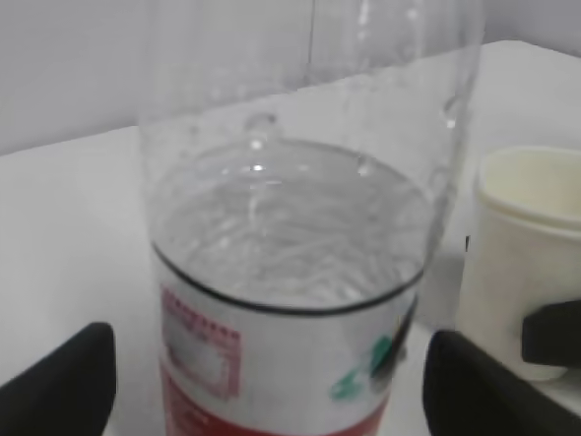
### I need the approach-axis distance from the fingertips to the cup at pixel column 522, row 256. Give it in cm. Just the number.
7.2

### Looking at the image, how far left or right of the fingertips is the cup at pixel column 522, row 256? Give it in cm. Just the number. Count left as positive.
-9.7

